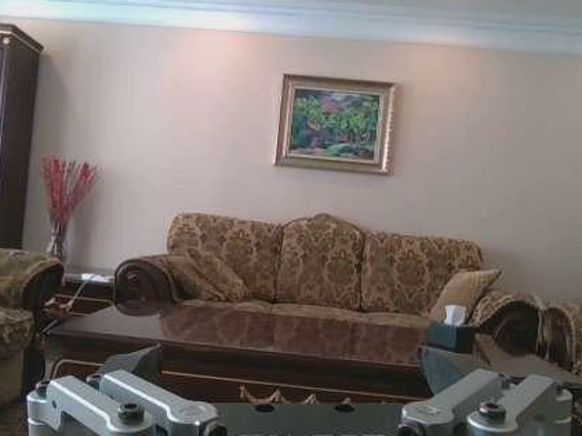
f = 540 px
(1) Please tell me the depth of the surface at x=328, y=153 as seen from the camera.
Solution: The surface at x=328, y=153 sits about 3763 millimeters away.
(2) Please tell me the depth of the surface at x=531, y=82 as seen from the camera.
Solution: The surface at x=531, y=82 sits about 3761 millimeters away.
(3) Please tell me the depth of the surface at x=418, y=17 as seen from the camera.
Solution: The surface at x=418, y=17 sits about 3792 millimeters away.
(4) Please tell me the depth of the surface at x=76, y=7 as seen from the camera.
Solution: The surface at x=76, y=7 sits about 3834 millimeters away.
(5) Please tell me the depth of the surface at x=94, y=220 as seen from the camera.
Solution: The surface at x=94, y=220 sits about 3773 millimeters away.
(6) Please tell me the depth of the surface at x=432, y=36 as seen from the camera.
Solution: The surface at x=432, y=36 sits about 3785 millimeters away.
